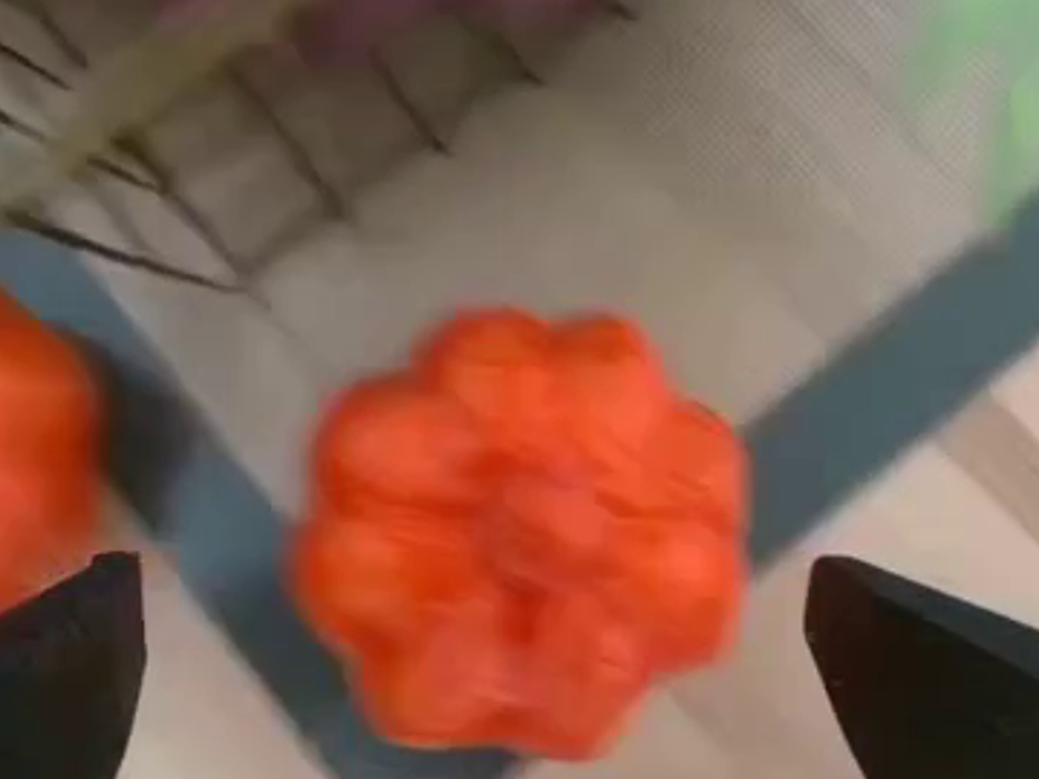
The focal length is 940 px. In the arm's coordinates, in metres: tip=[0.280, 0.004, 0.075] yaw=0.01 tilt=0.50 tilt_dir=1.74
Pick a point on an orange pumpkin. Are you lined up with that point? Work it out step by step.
Orange pumpkin: at (518, 529)
Where the gripper would land: (488, 585)
Offset right in the image ≈ 0.004 m
Offset up in the image ≈ 0.009 m
Image right, in the arm's axes = (cos(yaw), sin(yaw)) = (cos(0.01), sin(0.01)) = (1.000, 0.010)
Image up, in the arm's axes = (-sin(yaw), cos(yaw)) = (-0.010, 1.000)
Move = offset right × image right + offset up × image up = 0.004 × (1.000, 0.010) + 0.009 × (-0.010, 1.000) = (0.004, 0.009) m
Target = tip + move = (0.280, 0.004) + (0.004, 0.009) = (0.284, 0.013) m
Length of the move = √(0.004² + 0.009²) = 0.010 m
Lined up (within 0.02 m)? 0.010 < 0.02, so yes
